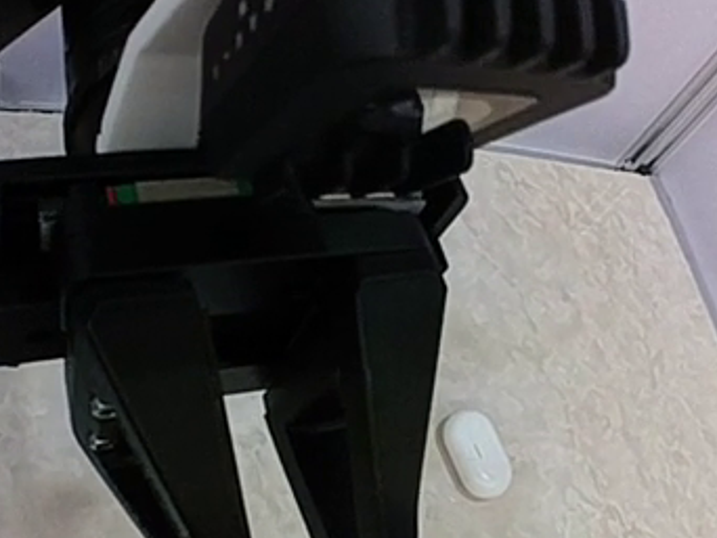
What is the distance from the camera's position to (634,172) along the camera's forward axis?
790 mm

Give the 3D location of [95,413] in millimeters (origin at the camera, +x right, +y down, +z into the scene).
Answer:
(-54, 29, 137)

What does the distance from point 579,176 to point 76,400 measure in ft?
2.246

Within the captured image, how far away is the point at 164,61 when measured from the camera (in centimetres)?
10.7

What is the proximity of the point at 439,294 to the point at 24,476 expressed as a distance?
35.3 centimetres

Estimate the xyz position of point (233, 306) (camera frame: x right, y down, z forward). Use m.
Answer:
(-0.023, 0.007, 0.131)

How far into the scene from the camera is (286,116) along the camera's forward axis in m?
0.076

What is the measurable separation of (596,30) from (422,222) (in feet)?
0.268

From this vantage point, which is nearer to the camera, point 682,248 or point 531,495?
point 531,495

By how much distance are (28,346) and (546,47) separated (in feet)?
0.414

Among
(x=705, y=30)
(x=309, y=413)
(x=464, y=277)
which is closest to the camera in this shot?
(x=309, y=413)

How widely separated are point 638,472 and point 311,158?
0.555m

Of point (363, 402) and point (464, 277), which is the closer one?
point (363, 402)

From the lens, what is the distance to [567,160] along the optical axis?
0.806m

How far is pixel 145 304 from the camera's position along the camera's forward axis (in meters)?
0.112

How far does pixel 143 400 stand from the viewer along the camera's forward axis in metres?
0.109

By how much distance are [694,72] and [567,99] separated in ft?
2.536

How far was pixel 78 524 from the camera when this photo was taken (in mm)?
384

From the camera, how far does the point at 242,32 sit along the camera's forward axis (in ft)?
0.257

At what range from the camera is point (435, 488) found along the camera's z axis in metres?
0.482

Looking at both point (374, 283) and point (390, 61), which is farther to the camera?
point (374, 283)

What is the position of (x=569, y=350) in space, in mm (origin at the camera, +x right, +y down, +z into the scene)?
(182, 69, 598)

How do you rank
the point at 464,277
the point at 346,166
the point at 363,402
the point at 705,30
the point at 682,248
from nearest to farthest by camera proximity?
1. the point at 346,166
2. the point at 363,402
3. the point at 464,277
4. the point at 705,30
5. the point at 682,248
